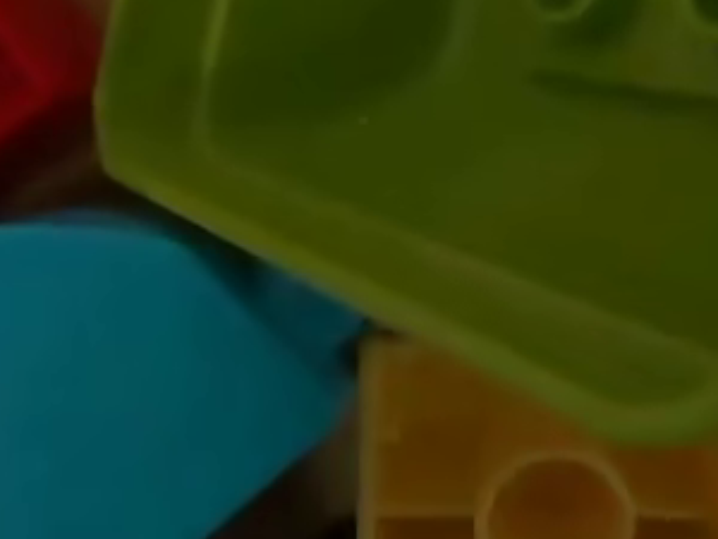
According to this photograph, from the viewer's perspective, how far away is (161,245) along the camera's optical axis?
0.07 meters

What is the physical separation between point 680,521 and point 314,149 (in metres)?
0.04

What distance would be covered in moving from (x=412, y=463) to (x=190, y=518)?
17mm

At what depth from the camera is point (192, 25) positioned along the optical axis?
0.08m

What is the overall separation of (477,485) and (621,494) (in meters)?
0.01

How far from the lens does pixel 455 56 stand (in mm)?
84

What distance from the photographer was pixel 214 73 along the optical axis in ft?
0.26

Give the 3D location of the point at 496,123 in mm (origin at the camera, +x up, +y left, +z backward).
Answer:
(12, -11, -75)

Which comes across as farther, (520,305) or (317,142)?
(317,142)

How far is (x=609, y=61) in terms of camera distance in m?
0.07

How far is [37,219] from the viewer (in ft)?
0.23

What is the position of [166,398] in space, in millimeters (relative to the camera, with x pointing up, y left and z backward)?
(-9, 13, -69)

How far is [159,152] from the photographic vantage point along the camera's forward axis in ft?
0.26

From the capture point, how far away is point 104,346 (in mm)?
68

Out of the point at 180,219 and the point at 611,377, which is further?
the point at 180,219
